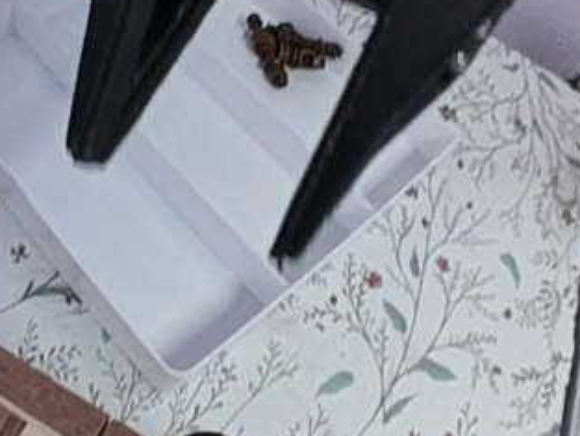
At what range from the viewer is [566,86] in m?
0.586

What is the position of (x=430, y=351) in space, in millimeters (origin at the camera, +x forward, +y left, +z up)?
(373, -86, -81)

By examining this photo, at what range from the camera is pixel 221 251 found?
0.349 m

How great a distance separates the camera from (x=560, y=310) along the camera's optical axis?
42.6 cm

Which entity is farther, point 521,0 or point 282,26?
point 521,0

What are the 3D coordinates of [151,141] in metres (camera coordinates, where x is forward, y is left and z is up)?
(0.347, 0.078, 0.043)

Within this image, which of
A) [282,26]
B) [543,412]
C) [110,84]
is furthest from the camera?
[282,26]

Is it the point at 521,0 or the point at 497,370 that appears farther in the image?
the point at 521,0

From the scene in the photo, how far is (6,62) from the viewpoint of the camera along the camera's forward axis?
0.375 m

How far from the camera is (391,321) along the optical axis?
1.228 ft

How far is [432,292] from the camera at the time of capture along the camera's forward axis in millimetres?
396

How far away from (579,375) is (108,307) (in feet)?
1.034

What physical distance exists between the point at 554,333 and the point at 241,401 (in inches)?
9.06

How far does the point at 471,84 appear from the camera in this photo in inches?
20.79

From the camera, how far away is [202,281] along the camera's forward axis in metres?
0.345

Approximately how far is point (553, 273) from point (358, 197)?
0.577 ft

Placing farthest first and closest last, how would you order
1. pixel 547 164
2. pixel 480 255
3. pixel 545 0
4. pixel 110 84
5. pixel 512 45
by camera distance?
pixel 512 45 → pixel 545 0 → pixel 547 164 → pixel 480 255 → pixel 110 84

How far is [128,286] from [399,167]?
210 mm

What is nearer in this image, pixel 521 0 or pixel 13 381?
pixel 13 381

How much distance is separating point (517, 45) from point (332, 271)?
0.411 meters

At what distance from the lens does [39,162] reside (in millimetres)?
348

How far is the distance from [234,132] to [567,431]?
0.972 feet

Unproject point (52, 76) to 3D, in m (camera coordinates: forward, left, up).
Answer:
(0.382, 0.153, 0.091)
